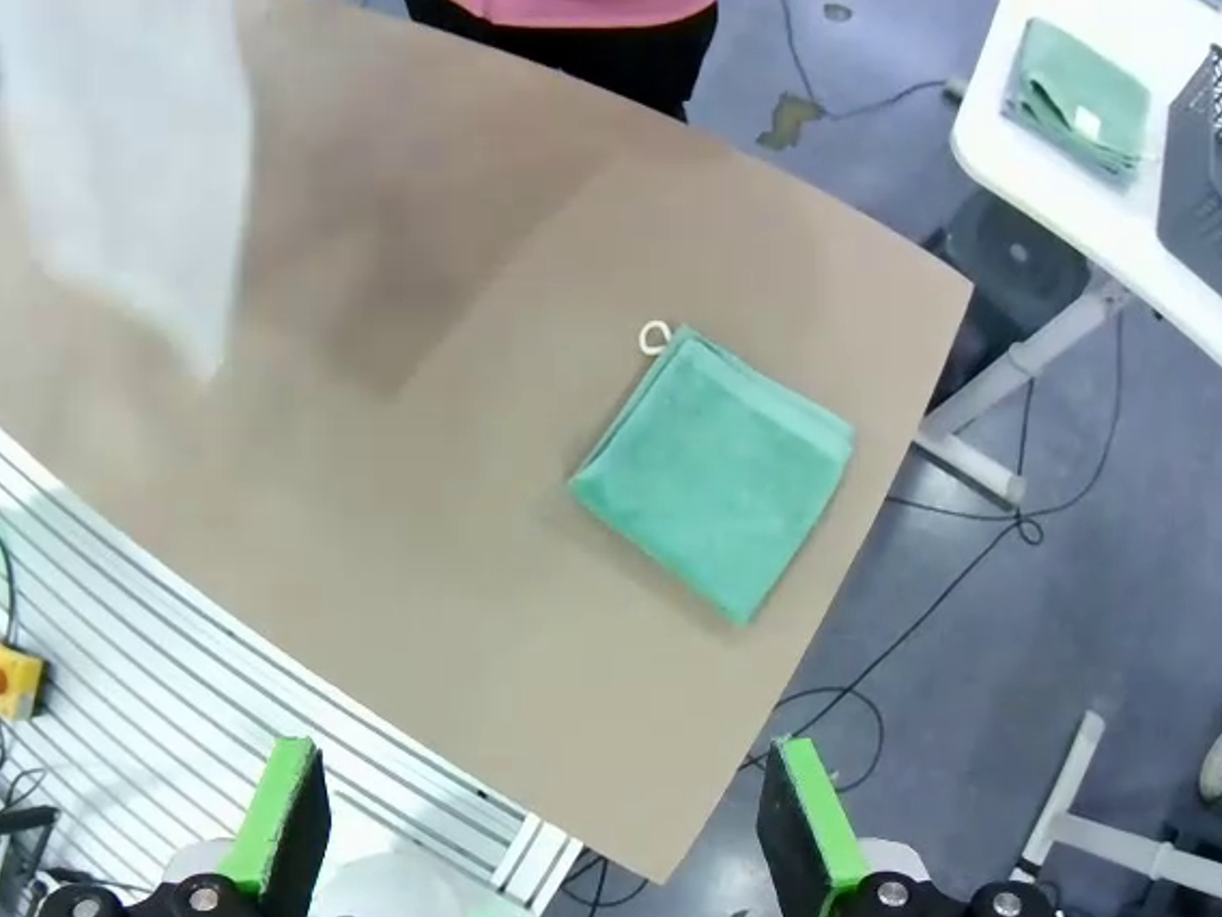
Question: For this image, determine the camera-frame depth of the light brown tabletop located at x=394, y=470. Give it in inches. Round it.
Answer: 25 inches

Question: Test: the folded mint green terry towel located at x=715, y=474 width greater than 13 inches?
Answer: no

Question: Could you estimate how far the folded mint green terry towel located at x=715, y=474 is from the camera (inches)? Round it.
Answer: 23 inches

